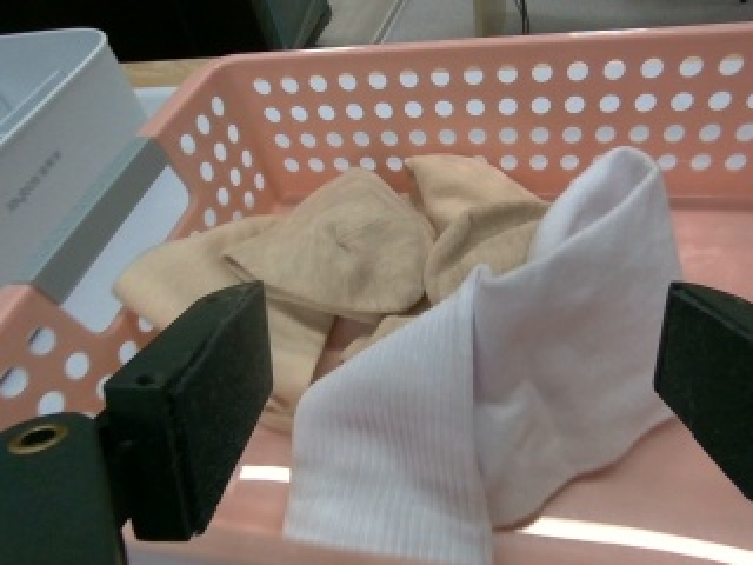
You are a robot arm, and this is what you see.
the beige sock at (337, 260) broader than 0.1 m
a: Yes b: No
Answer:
b
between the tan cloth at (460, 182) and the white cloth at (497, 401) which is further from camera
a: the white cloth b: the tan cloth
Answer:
b
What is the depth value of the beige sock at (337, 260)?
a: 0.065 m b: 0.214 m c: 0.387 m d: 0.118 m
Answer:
b
